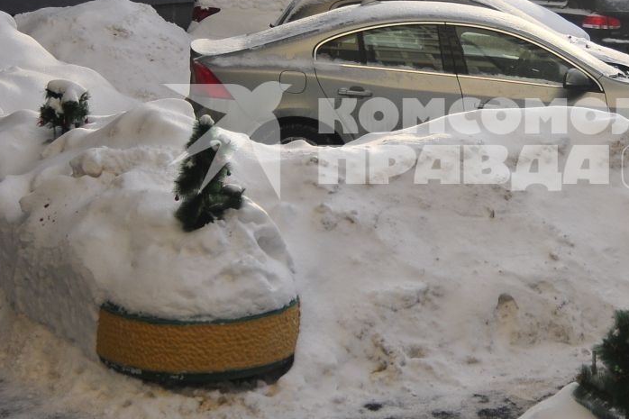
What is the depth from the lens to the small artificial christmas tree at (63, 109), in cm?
780.1
